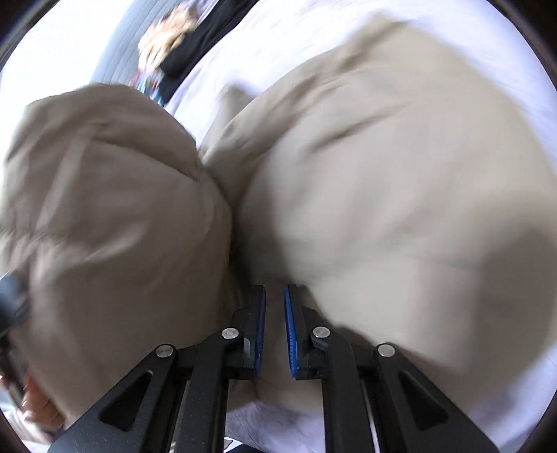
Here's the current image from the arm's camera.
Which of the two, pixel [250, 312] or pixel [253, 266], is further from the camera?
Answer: pixel [253, 266]
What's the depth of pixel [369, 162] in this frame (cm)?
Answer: approx. 9.6cm
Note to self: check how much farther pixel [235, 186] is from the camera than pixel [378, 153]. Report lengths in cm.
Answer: approx. 6.2cm
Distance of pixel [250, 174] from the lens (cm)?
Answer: approx. 15.0cm
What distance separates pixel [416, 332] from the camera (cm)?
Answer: approx. 7.2cm
